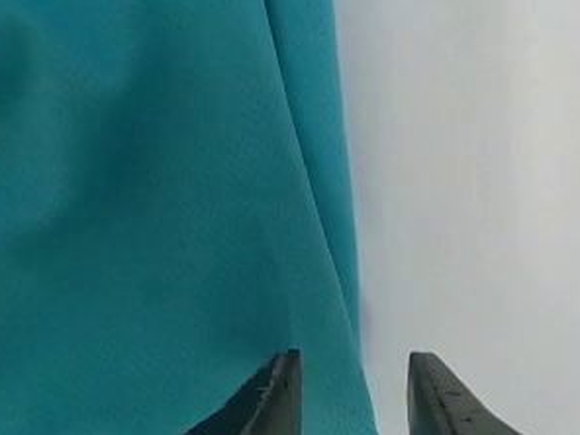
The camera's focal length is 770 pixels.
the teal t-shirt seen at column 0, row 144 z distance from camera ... 16 cm.
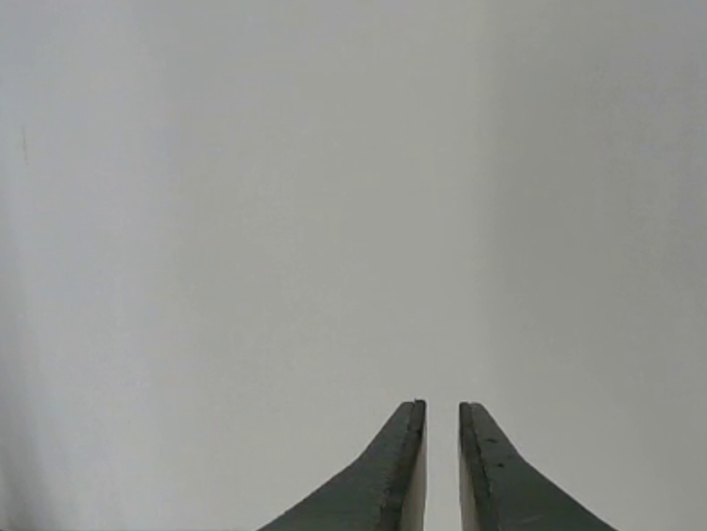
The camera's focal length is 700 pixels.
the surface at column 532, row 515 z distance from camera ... 8 cm.
